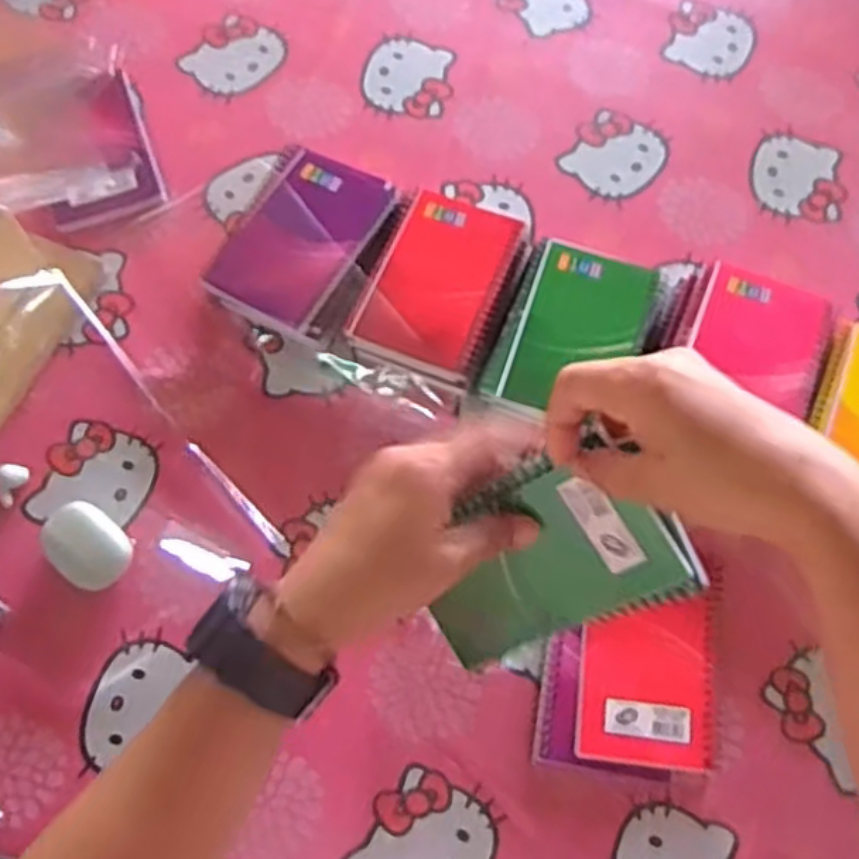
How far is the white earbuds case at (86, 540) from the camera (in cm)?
54.6
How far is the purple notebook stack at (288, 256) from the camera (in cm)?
62.4
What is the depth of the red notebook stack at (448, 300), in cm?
61.7
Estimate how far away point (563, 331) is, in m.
0.591
